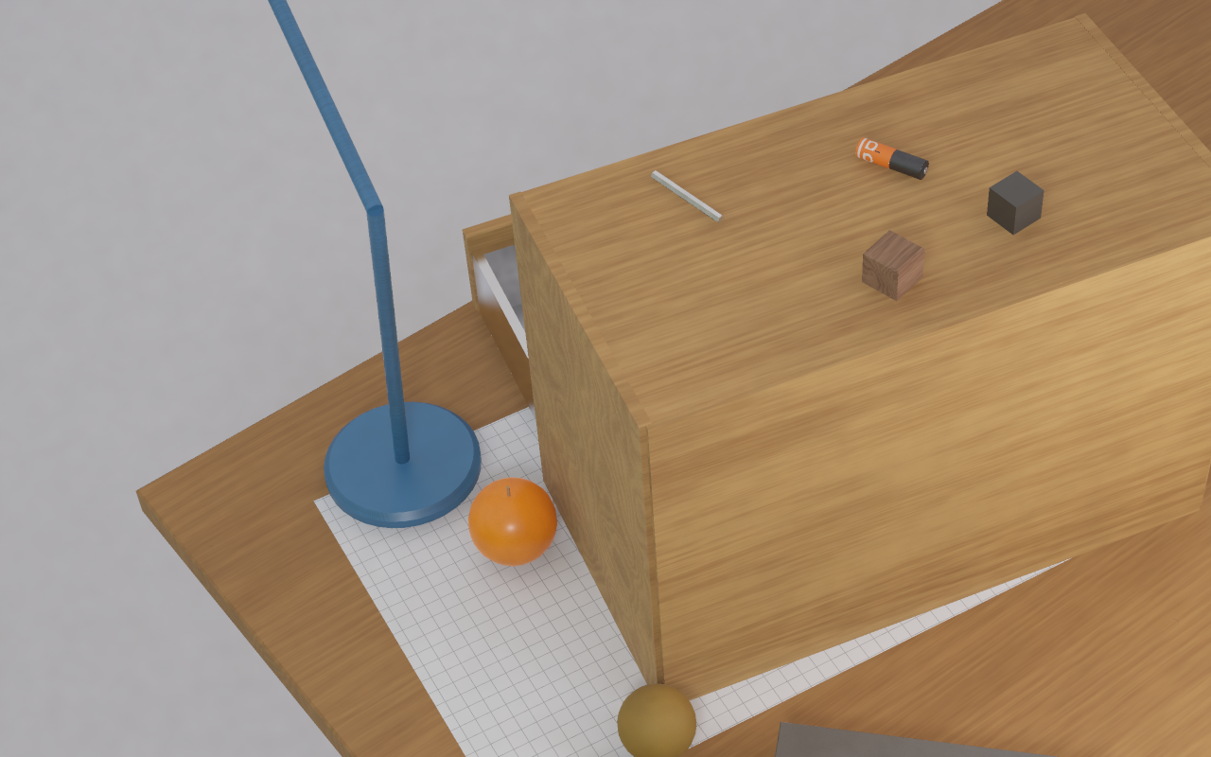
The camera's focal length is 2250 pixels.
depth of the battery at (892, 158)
The z-distance from the camera to the battery at (892, 158) is 1.55 m.
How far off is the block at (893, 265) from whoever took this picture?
The depth of the block at (893, 265) is 1.46 m.
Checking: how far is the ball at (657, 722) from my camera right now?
The depth of the ball at (657, 722) is 1.57 m.
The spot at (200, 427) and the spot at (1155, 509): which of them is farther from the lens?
Comparing how far the spot at (200, 427) and the spot at (1155, 509) are from the camera, the farther is the spot at (200, 427).
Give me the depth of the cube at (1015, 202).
The distance between the lens and the cube at (1015, 202) is 1.50 m.
